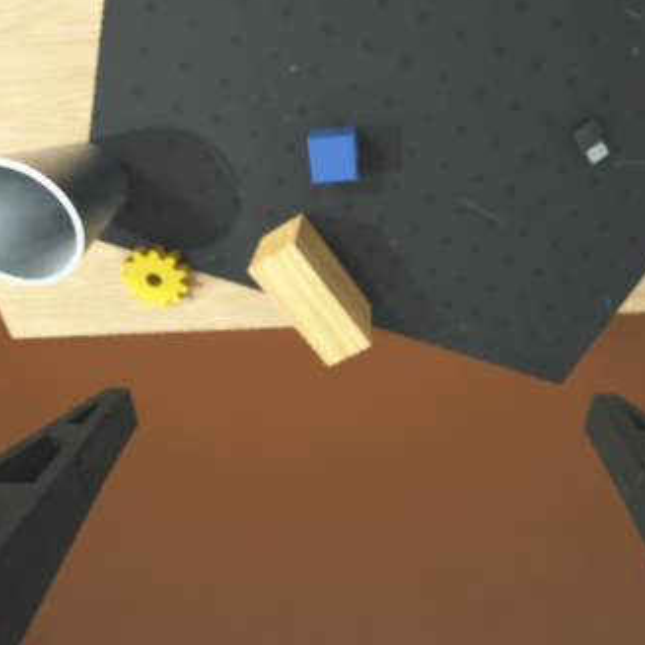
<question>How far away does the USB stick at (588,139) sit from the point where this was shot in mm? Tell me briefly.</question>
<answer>Roughly 289 millimeters from the viewpoint.</answer>
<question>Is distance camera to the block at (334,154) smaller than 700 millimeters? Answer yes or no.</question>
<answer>yes</answer>
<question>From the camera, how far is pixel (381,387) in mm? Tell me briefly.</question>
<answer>Depth: 1299 millimeters.</answer>
